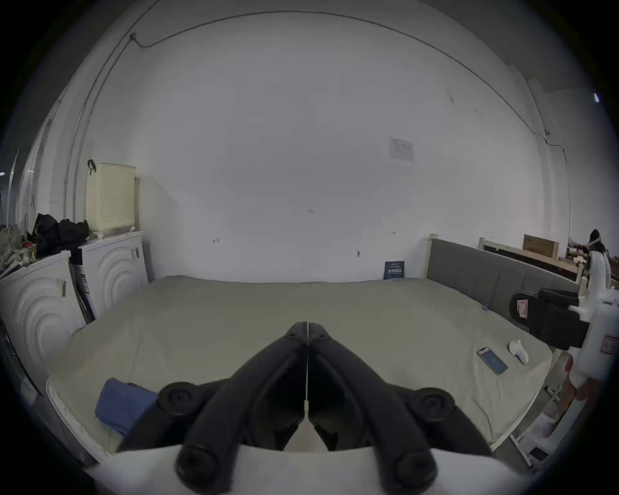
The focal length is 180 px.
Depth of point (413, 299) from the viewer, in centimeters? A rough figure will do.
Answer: 90 centimeters
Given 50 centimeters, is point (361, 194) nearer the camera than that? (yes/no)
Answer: no
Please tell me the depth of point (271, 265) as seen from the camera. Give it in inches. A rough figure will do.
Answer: 47 inches
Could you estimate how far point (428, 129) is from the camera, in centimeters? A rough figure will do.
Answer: 111 centimeters
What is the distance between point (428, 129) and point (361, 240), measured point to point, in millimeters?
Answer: 1149 millimeters
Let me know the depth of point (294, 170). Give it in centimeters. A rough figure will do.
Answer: 110 centimeters
